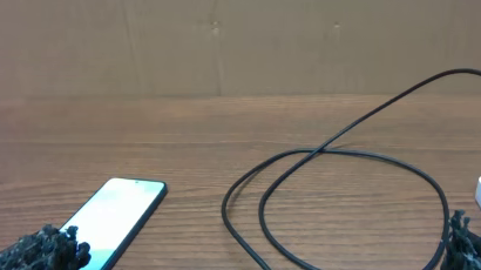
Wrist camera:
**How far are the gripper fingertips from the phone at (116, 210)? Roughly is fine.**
34 cm.

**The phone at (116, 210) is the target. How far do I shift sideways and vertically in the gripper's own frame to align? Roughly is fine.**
Left by 15 cm, down by 18 cm.

